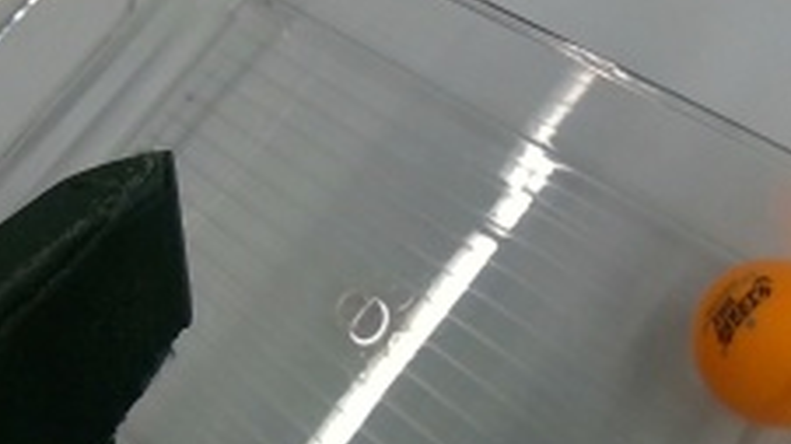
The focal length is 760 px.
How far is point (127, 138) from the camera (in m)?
0.295
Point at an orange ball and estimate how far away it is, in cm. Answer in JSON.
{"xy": [782, 333], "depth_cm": 17.2}
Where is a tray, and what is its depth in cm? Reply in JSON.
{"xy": [470, 208], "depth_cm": 24.9}
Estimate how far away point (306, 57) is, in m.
0.291
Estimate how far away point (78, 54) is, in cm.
32.0
